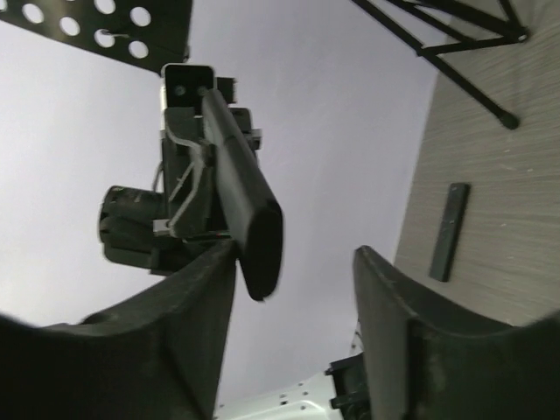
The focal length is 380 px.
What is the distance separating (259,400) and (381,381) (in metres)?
0.44

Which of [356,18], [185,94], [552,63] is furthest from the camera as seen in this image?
[356,18]

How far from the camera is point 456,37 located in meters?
0.59

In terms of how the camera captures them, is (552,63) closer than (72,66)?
Yes

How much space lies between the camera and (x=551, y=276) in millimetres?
374

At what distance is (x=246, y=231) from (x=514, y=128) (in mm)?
488

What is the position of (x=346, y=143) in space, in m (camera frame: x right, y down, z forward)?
(0.139, -0.138, 0.774)

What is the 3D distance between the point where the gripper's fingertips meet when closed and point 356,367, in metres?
0.39

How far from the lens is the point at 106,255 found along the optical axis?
35.2 centimetres

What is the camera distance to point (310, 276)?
779 millimetres

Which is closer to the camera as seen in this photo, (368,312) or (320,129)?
(368,312)

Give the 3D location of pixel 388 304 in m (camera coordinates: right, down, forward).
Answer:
(0.027, 0.024, 0.094)

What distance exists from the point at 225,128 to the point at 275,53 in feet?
2.04

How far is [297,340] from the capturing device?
2.573 ft

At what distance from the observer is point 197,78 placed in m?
0.32

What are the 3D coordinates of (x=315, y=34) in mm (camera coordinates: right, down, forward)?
(72, -351, 752)

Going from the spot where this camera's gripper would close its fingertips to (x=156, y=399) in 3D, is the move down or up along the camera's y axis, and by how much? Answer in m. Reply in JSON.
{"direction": "down", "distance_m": 0.018}

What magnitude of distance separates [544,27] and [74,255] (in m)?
0.83

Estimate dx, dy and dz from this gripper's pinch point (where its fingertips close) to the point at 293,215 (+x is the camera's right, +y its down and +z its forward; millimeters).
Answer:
(23, -6, 618)

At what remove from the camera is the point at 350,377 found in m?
0.47

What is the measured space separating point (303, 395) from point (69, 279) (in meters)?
0.50

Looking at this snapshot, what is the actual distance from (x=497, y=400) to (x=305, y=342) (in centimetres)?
78.0

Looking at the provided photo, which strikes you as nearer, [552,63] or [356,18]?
[552,63]

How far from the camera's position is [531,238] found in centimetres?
41.2

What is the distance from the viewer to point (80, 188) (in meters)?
0.71

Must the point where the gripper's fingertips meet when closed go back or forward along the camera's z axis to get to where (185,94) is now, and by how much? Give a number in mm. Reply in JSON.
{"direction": "forward", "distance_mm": 169}

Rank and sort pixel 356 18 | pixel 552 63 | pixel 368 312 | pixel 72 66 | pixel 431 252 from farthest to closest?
pixel 356 18 > pixel 72 66 > pixel 431 252 > pixel 552 63 > pixel 368 312
